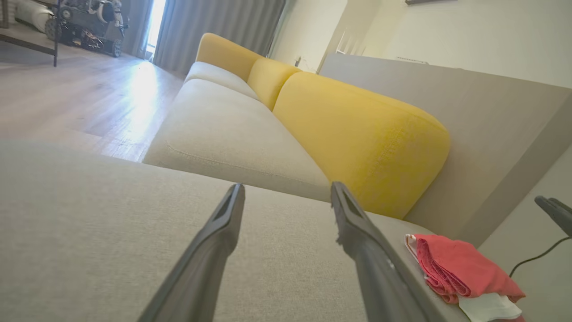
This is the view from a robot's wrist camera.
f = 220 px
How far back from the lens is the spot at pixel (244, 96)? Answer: Roughly 144.1 cm.
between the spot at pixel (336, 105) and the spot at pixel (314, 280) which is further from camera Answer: It would be the spot at pixel (336, 105).
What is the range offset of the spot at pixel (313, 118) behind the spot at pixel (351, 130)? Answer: 26.3 cm.
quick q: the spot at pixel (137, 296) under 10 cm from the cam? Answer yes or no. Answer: no
